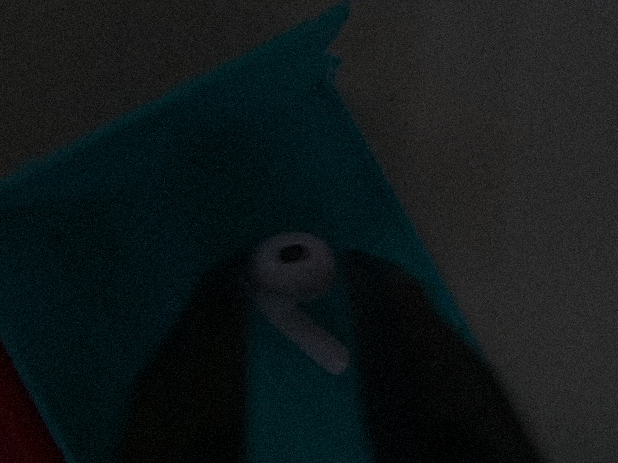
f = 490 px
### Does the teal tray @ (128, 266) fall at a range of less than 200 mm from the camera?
yes

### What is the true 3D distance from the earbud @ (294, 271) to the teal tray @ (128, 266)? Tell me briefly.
About 39 mm, straight-line.

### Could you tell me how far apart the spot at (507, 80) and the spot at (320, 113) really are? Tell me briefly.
Around 47 mm, point to point.

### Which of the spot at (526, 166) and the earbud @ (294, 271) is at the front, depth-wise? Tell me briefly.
Pretty sure it's the earbud @ (294, 271).

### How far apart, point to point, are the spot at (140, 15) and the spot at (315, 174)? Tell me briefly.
My estimate is 55 mm.

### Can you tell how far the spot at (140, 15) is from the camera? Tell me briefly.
That's 109 mm.

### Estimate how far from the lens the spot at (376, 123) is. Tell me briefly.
Approximately 115 mm.

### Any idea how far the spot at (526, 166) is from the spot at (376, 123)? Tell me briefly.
Approximately 38 mm.

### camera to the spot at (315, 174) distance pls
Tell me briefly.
Around 111 mm.

